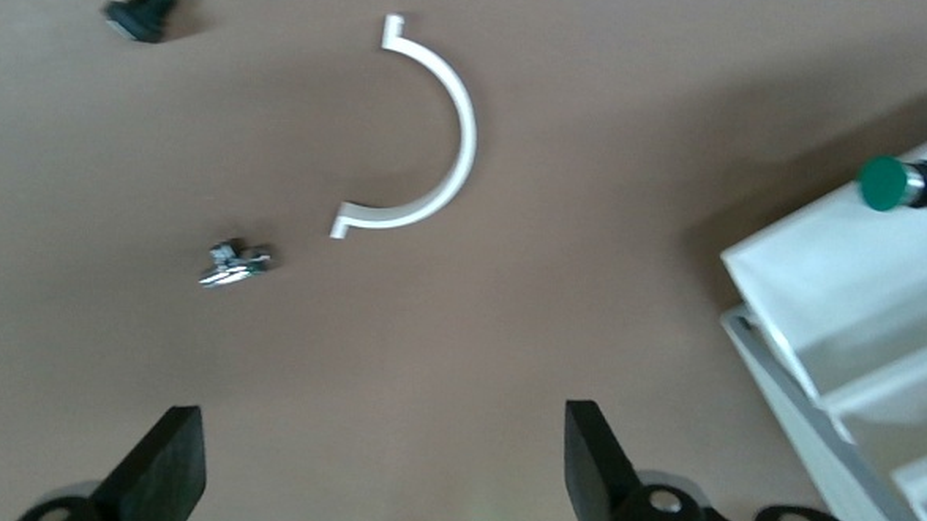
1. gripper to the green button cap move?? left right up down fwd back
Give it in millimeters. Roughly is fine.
right 327, up 39, forward 259
